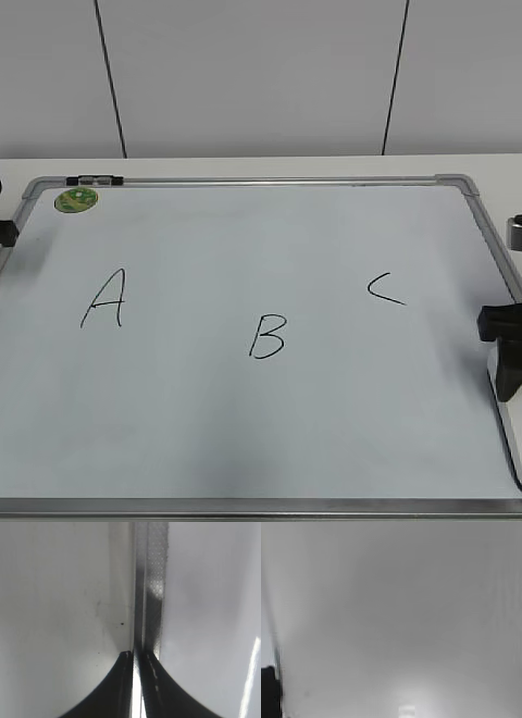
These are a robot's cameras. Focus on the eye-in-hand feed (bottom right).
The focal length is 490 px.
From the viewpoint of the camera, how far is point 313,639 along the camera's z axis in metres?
0.118

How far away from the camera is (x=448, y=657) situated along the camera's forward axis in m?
0.117

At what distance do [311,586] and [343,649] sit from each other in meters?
0.017

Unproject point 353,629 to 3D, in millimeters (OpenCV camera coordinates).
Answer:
(-9, 2, 116)

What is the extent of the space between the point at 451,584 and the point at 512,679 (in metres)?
0.028

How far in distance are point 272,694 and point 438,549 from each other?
0.163 feet

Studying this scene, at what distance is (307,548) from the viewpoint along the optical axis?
11.1 centimetres

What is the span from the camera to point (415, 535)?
4.25 inches

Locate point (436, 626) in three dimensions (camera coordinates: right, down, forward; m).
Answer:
(0.010, 0.002, 0.114)

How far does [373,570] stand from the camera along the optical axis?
0.111 m

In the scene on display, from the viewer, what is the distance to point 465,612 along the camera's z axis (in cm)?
11.3

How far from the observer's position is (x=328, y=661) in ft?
0.393

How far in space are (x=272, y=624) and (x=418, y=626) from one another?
0.035 metres

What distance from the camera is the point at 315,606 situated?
0.378 feet

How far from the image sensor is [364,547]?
110 mm

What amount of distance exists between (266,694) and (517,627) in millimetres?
58

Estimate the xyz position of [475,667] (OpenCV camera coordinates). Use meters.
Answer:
(0.020, 0.011, 0.117)
